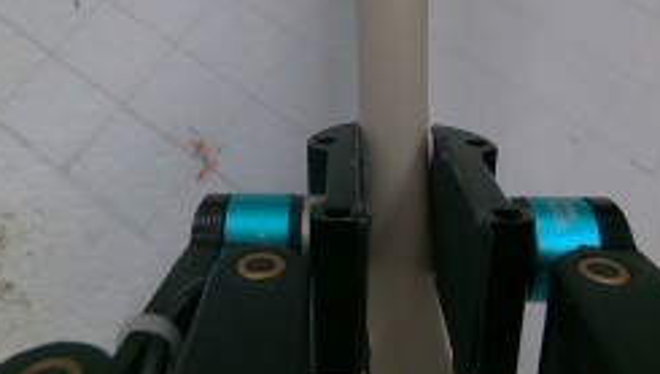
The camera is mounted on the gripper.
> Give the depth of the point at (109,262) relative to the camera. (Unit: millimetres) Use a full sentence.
Judging by eye, the point at (109,262) is 129mm from the camera.
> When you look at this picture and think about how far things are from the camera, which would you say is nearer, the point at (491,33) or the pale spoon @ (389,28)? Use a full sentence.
When the point at (491,33) and the pale spoon @ (389,28) are compared by distance to the camera, the closer is the pale spoon @ (389,28).
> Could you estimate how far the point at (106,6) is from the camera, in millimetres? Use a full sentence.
The estimated depth of the point at (106,6) from the camera is 146mm.
